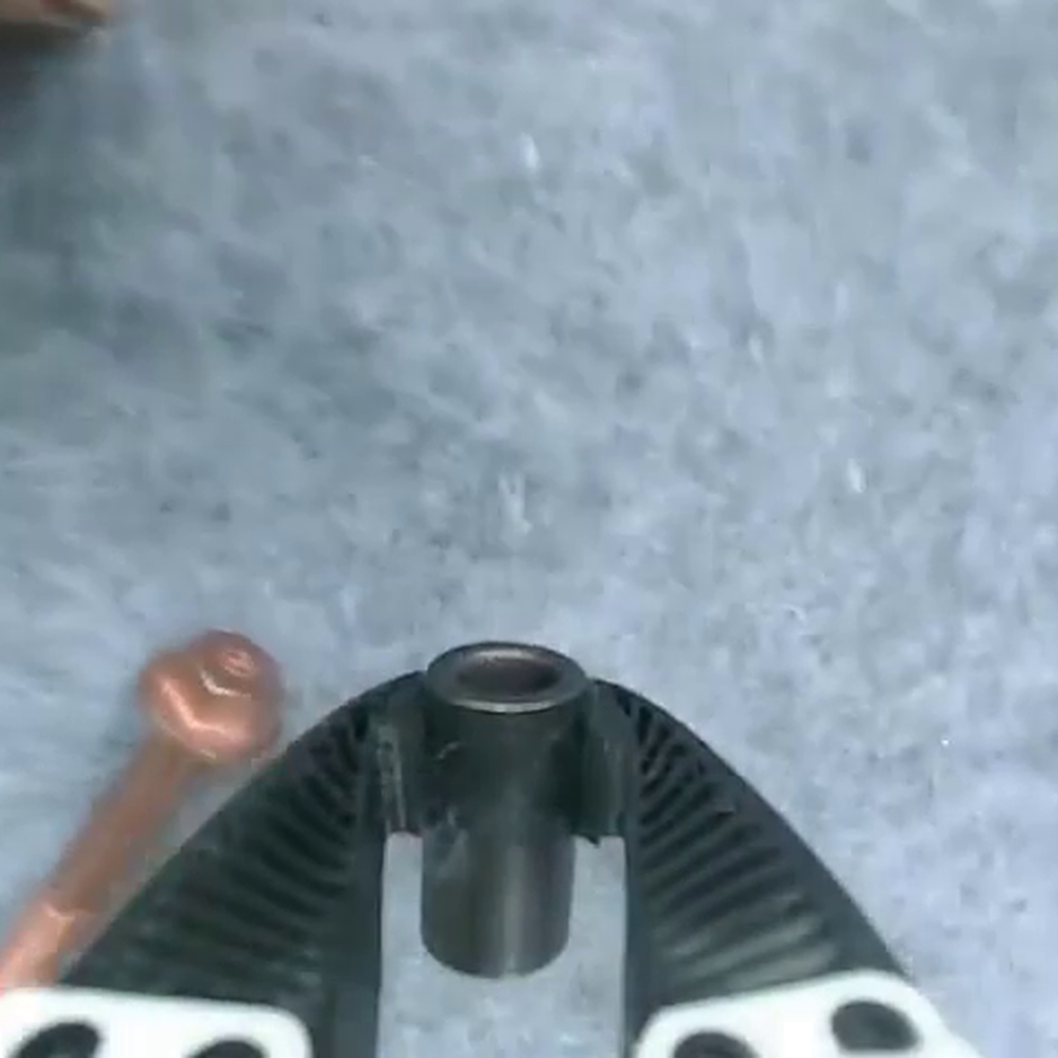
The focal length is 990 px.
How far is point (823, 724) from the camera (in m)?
0.147
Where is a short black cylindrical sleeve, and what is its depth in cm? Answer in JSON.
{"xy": [499, 847], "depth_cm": 11.6}
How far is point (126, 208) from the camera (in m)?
0.131
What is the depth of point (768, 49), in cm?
12.9
